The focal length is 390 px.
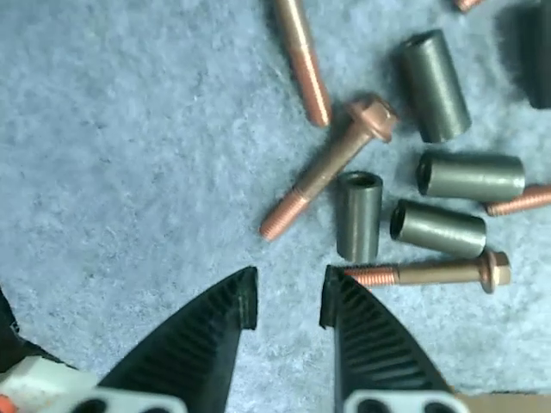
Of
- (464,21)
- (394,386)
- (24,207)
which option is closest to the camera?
(394,386)

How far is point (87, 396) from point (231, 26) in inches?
4.78

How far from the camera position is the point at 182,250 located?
0.612 ft

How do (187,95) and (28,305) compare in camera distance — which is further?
(28,305)

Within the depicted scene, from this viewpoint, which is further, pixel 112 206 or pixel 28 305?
pixel 28 305

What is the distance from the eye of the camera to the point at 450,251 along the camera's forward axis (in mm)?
162

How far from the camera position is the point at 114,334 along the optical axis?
0.215 m

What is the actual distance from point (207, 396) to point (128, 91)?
0.120 metres

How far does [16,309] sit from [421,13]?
0.240 m

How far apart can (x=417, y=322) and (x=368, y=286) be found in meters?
0.034

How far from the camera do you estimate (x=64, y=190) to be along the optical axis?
175 mm

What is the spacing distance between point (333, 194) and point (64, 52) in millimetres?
119

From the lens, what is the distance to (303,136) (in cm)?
15.6

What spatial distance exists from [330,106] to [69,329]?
7.30 inches

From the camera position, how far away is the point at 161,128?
0.521 feet

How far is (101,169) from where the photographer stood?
0.554 feet

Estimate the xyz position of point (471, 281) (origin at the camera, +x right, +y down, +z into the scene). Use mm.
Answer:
(82, 33, 173)

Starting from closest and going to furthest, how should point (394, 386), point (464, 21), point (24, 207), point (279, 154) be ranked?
point (394, 386) → point (464, 21) → point (279, 154) → point (24, 207)

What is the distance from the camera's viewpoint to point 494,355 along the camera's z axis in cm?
20.4

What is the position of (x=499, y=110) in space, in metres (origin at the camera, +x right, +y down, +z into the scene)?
(0.080, -0.036, 0.146)

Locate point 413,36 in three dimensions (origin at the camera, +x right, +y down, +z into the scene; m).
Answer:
(0.045, -0.060, 0.136)

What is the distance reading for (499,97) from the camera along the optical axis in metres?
0.144

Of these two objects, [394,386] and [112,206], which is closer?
[394,386]
